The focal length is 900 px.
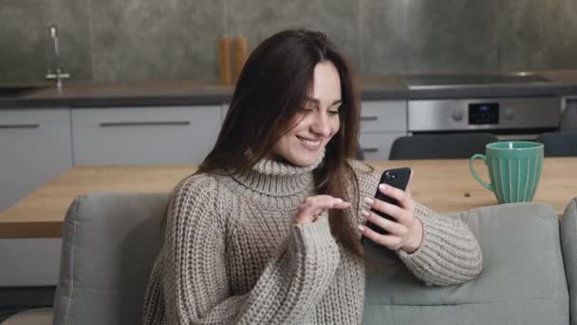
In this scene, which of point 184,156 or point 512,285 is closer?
point 512,285

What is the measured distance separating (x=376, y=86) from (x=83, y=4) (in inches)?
59.4

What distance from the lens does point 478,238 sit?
1829 mm

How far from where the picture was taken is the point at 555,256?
1798mm

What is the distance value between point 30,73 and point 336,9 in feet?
5.02

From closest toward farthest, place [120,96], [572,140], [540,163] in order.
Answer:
[540,163] → [572,140] → [120,96]

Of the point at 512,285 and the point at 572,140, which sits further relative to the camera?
the point at 572,140

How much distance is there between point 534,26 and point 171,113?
181 centimetres

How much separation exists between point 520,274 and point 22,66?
3.26 m

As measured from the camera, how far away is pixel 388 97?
3.83 metres

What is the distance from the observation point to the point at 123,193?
1887 mm

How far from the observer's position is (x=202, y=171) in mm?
1637

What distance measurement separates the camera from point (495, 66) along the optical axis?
4465 millimetres

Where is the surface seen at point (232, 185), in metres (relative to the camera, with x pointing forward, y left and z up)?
(1.64, 0.10, -0.04)

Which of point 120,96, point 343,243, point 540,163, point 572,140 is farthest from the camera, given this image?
point 120,96

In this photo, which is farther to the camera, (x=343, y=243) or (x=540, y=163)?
(x=540, y=163)

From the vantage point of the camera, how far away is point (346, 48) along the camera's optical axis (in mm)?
4441

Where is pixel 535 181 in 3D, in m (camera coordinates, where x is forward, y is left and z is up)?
(2.04, -0.56, -0.04)

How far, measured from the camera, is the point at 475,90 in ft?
12.5

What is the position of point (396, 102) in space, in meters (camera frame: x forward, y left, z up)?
(3.84, -0.46, 0.26)

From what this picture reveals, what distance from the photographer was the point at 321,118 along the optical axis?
1.57 m

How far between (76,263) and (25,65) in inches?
111

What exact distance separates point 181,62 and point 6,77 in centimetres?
86
